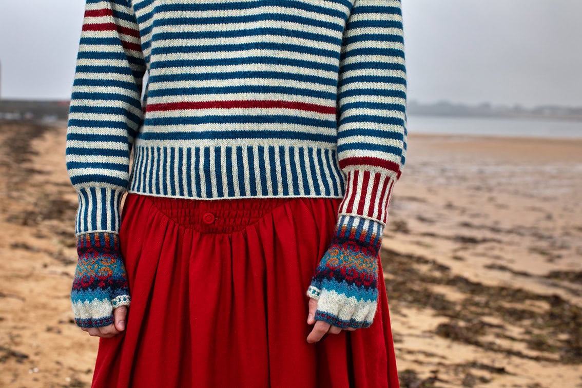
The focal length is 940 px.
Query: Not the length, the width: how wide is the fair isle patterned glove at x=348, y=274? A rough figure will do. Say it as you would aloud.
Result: ten centimetres
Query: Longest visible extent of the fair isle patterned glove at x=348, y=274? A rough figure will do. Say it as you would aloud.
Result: eighteen centimetres
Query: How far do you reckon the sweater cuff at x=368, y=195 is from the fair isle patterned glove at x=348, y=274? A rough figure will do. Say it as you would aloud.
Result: fourteen centimetres
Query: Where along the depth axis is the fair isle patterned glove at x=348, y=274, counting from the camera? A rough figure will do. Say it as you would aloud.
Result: one hundred fifty-three centimetres
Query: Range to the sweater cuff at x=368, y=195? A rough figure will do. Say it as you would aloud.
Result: one hundred fifty-seven centimetres
